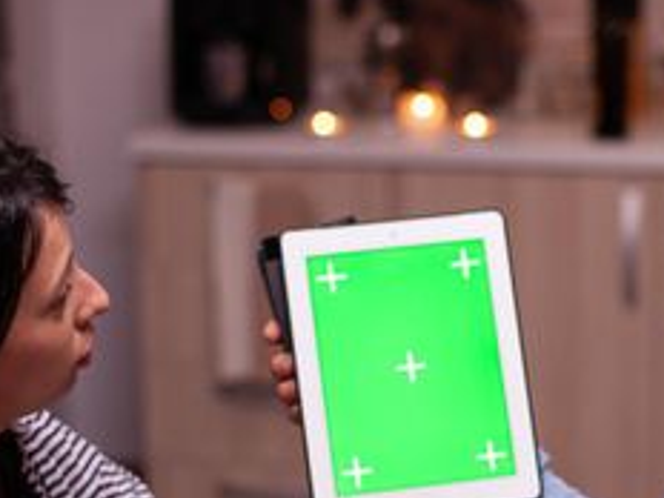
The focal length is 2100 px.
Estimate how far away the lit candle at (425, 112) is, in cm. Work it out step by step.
Opposite edges: (396, 112), (448, 112)
True size ≈ 11.0 cm
Size in the image = 448 − 396 = 52 px
Depth = focal length × true size ÷ size in the image = 2100 × 11.0 ÷ 52 = 444.2 cm
